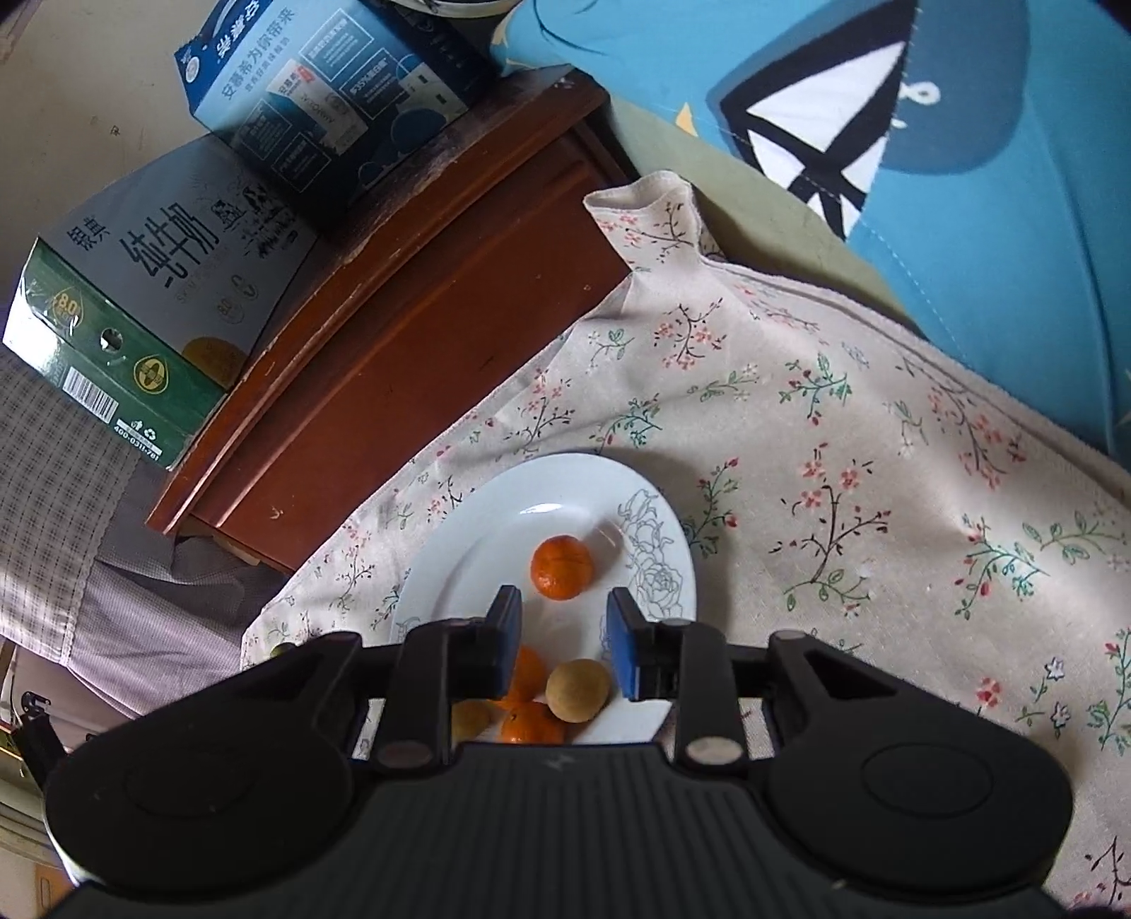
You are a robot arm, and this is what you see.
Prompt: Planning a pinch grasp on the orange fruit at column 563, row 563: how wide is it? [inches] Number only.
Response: 1.2

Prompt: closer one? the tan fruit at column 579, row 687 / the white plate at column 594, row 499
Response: tan fruit

